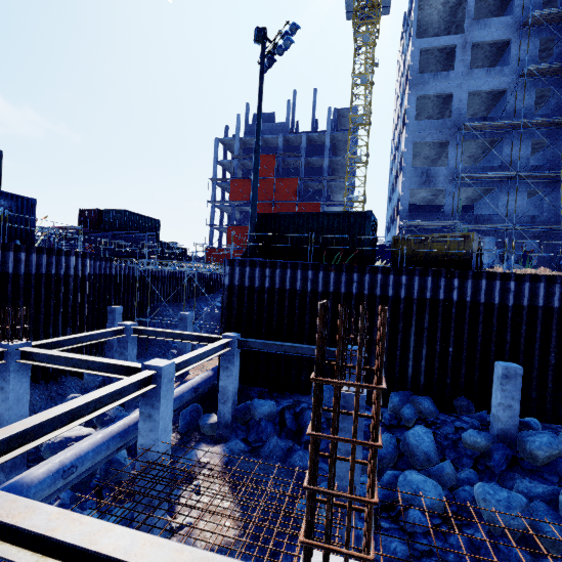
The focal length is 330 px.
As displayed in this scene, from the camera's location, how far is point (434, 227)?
28.1 meters

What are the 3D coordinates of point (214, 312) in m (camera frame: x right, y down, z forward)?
(-5.14, 2.46, 25.17)

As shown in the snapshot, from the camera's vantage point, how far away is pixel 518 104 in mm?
26895

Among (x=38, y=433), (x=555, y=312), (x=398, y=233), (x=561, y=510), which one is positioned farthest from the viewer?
(x=398, y=233)

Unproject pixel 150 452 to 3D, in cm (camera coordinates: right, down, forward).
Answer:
(-334, 442, 831)

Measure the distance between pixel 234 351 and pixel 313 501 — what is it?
35.1 feet

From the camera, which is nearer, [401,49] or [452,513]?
[452,513]

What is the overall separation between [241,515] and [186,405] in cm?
765

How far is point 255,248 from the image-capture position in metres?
16.4

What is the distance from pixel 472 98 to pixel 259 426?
108 ft

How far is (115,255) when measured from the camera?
1151 inches

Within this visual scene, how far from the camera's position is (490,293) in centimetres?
1323

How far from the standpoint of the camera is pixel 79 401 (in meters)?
6.11

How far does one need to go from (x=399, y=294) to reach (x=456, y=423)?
5.28 m

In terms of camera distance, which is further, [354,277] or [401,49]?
[401,49]

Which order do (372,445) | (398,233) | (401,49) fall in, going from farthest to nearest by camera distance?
(401,49)
(398,233)
(372,445)

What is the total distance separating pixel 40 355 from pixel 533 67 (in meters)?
35.7

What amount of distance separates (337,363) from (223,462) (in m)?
11.2

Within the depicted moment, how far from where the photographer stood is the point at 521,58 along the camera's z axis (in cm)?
2688

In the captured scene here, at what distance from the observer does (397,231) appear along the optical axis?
29593mm

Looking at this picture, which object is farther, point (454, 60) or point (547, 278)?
point (454, 60)

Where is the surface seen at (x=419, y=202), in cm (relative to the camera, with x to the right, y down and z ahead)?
(1470, -837, 3520)

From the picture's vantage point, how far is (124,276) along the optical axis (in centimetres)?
2626
